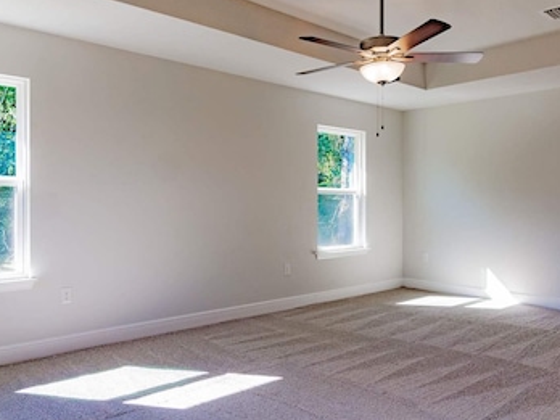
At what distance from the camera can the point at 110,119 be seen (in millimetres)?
4276

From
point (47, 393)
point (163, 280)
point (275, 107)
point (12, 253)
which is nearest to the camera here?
point (47, 393)

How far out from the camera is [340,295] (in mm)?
6190

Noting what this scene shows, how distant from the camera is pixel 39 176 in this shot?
3904mm

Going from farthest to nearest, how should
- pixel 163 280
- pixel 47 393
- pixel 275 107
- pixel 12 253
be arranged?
1. pixel 275 107
2. pixel 163 280
3. pixel 12 253
4. pixel 47 393

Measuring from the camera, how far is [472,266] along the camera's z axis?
20.9 ft

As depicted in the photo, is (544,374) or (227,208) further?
(227,208)

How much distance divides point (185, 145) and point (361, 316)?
2.46 metres

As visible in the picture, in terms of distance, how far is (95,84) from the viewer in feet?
13.8

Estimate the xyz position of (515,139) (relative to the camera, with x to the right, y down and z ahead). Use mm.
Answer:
(2748, -821, 5949)

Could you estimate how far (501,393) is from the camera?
3152mm

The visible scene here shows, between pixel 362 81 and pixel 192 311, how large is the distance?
9.49 feet

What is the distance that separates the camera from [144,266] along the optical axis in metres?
4.50

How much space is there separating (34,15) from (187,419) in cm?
287

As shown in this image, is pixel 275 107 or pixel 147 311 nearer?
pixel 147 311

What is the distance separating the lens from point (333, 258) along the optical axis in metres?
6.14

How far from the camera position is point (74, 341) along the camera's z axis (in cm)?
407

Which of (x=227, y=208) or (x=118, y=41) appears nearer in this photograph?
(x=118, y=41)

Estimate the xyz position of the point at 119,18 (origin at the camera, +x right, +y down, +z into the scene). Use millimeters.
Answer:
(-1115, -1332, 3617)

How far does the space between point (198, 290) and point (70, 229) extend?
53.3 inches

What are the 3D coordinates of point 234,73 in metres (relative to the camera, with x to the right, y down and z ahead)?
(-0.45, -1.34, 5.07)

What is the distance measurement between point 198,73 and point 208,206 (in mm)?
1259

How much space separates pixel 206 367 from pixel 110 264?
129 centimetres
